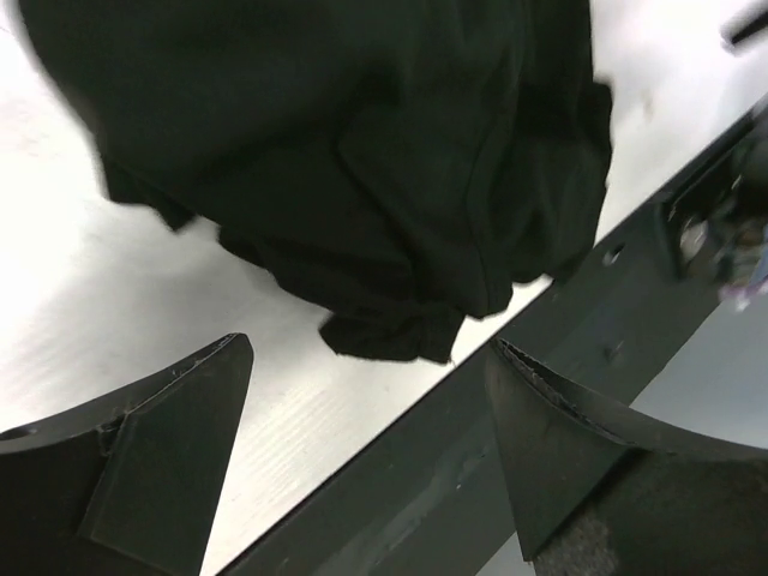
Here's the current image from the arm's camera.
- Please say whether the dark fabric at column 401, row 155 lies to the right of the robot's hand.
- yes
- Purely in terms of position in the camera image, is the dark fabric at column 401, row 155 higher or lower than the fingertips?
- higher
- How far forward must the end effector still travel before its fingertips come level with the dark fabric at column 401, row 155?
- about 2.6 in
